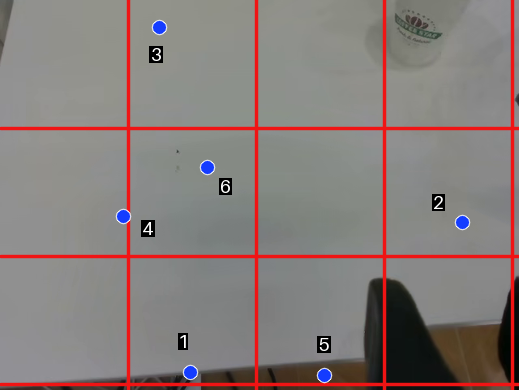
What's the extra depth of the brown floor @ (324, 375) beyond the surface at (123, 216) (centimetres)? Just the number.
84.9

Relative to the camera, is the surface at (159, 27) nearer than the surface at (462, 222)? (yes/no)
no

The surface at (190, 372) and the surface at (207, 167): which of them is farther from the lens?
surface at (207, 167)

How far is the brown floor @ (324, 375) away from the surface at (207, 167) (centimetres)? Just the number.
100.1

